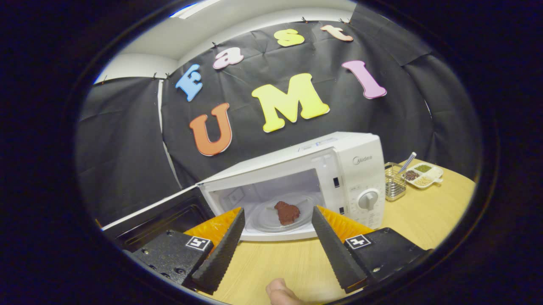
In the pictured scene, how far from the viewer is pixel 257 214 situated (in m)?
0.448

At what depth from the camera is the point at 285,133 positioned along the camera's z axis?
0.670 metres

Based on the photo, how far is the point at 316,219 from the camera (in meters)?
0.126

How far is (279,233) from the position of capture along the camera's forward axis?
1.028ft

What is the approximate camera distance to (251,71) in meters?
0.662

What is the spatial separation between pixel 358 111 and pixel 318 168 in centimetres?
53.7

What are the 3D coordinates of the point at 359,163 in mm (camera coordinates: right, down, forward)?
(150, 16, 200)

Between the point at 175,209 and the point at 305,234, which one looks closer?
the point at 175,209

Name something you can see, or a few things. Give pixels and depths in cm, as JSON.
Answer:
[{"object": "food", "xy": [287, 212], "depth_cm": 38.9}]

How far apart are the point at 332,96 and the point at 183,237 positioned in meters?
0.753

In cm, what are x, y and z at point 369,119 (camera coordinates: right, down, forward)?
(49.0, -20.8, 53.3)

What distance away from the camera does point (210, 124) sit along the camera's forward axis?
2.456ft

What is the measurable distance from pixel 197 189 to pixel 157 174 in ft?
2.530

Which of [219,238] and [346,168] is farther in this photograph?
[346,168]

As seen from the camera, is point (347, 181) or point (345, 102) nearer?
point (347, 181)

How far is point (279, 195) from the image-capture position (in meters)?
0.555

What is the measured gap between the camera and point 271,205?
1.601ft

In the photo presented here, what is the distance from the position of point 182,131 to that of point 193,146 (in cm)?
16.7
